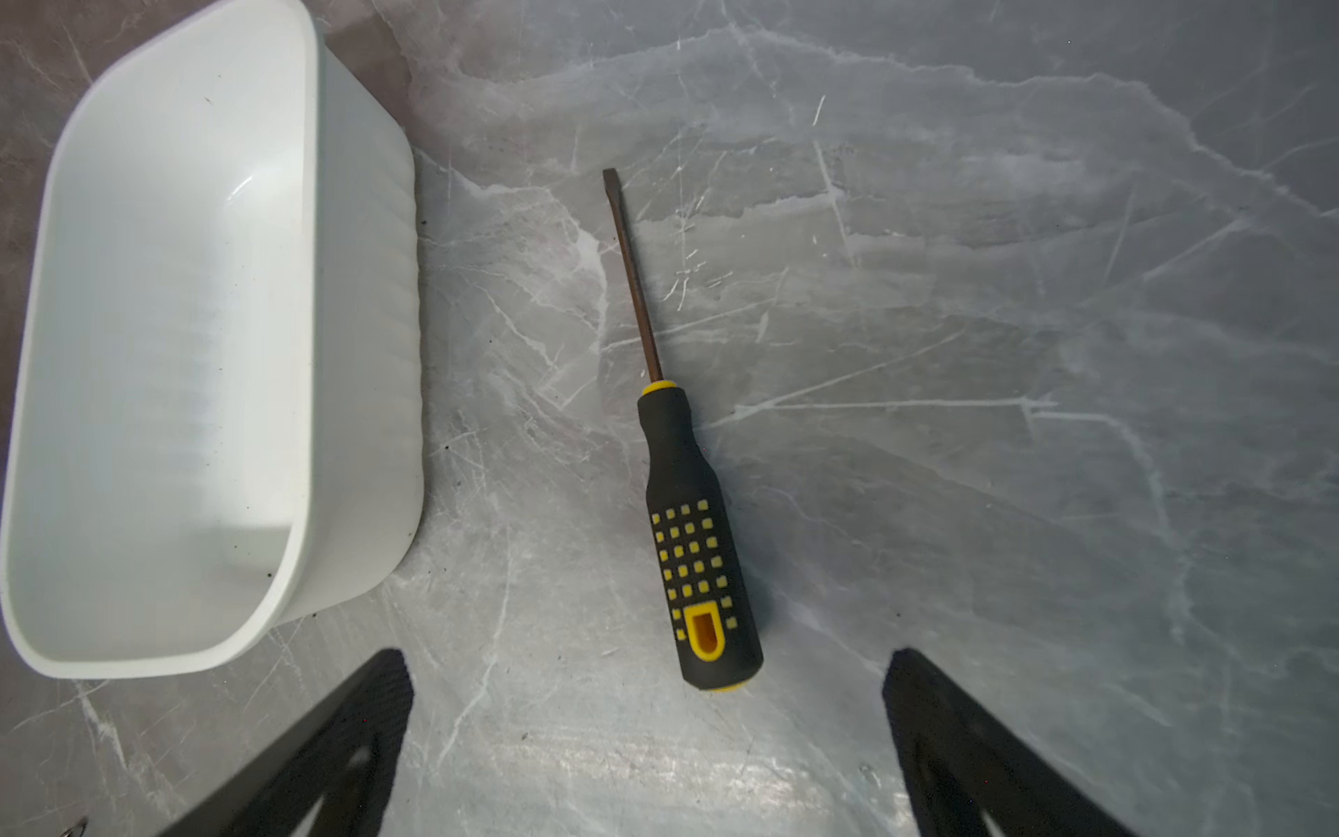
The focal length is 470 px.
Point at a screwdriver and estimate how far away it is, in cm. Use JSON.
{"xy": [718, 646], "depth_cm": 14.0}
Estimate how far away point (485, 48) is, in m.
0.239
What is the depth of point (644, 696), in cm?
17.2
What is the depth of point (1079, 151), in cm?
15.6
